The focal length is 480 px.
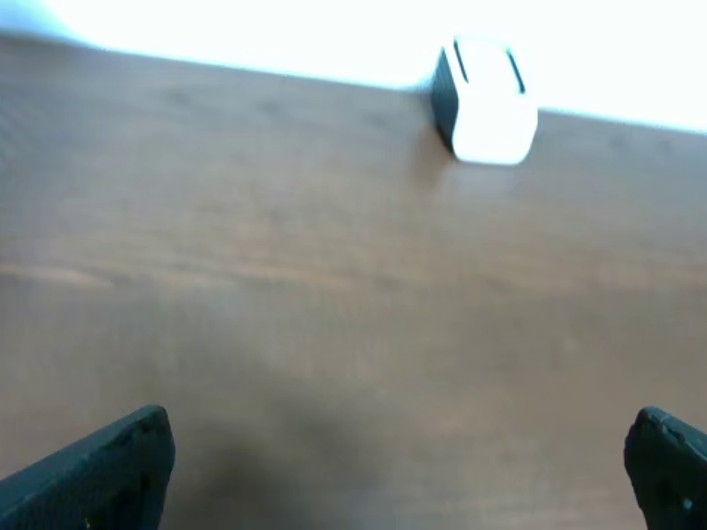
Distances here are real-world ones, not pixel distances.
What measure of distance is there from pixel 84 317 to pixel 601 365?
1.052ft

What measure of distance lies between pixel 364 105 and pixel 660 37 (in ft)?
1.38

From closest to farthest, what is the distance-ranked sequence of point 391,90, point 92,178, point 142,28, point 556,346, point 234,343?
point 234,343 → point 556,346 → point 92,178 → point 142,28 → point 391,90

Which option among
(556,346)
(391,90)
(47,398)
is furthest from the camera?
(391,90)

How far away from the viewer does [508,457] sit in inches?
9.91

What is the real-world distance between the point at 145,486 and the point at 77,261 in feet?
0.83

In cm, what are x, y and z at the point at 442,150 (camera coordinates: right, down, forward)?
(9.4, -11.9, 49.5)

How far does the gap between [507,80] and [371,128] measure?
0.480 ft

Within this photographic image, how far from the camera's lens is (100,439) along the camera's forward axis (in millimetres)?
83

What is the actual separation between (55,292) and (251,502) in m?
0.17

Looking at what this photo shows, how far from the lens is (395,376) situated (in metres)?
0.28

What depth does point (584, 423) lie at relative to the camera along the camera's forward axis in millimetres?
274

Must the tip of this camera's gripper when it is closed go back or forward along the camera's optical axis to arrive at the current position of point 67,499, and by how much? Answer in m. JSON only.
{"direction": "back", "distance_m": 0.022}

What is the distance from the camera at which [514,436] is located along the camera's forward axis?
26.1cm

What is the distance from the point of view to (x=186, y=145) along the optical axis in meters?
0.42

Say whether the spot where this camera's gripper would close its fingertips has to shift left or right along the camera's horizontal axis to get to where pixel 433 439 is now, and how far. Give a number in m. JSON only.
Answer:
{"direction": "right", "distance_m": 0.036}

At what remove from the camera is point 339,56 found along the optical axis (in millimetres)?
559

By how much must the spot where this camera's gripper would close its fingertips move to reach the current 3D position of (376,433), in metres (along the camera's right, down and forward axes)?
(0.005, 0.055, 0.157)

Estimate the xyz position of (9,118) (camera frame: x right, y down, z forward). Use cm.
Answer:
(-27.4, -11.7, 40.7)

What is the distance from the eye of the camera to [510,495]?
23.6cm

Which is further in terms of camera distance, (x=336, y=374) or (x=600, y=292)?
(x=600, y=292)

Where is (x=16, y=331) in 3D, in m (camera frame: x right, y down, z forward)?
(-0.175, 0.035, 0.265)

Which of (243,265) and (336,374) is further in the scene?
(243,265)

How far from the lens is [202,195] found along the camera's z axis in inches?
14.78

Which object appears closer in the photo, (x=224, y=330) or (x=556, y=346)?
(x=224, y=330)

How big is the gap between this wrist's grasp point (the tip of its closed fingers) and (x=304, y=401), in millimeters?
173

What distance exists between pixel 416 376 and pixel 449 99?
0.30 m
